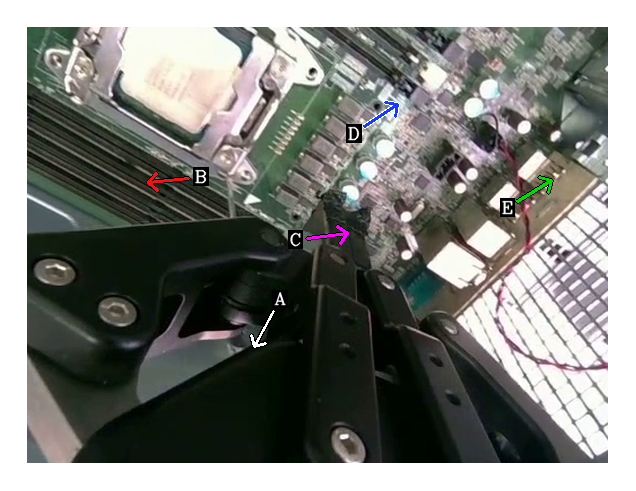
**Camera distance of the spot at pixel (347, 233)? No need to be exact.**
about 143 mm

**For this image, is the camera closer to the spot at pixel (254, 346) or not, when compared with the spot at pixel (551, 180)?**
yes

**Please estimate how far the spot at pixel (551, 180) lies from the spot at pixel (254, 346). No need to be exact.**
about 174 mm

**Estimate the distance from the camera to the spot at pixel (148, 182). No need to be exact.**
about 213 mm

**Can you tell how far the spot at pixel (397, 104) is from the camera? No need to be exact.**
about 202 mm

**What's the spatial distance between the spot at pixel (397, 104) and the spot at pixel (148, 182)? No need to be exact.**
about 122 mm

